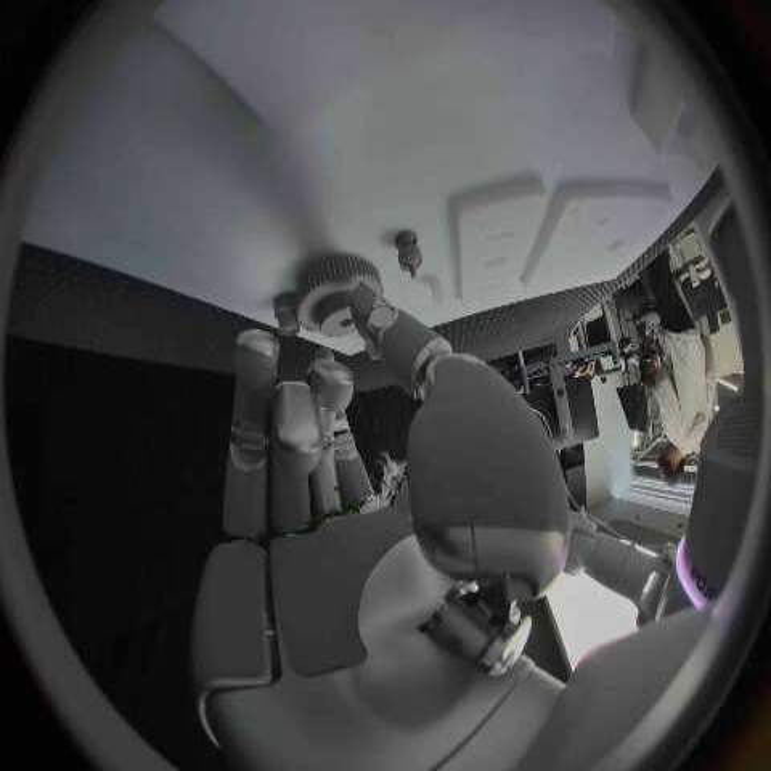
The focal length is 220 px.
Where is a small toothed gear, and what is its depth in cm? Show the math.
Location: (325, 281)
Edge pixels: (337, 336), (342, 255)
Span in pixels = √((342 - 337)² + (336 - 255)²) = 81 px
Real span ≈ 4.8 cm
Depth = focal length · real span / span in pixels = 220 · 4.8 / 81 = 13.0 cm
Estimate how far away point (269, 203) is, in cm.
7.6
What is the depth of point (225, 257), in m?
0.10
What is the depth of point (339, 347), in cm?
26.8
